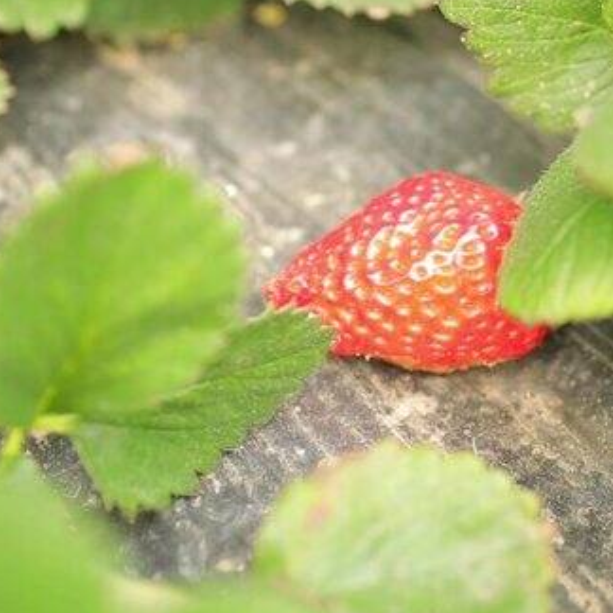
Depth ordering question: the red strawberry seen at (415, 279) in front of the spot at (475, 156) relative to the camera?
Yes
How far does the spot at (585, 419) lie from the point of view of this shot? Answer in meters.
Approximately 0.376 m
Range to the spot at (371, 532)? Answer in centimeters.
Approximately 31.1 cm
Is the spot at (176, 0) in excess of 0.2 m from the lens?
Yes
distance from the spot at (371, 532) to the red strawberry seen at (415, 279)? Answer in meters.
Approximately 0.071 m
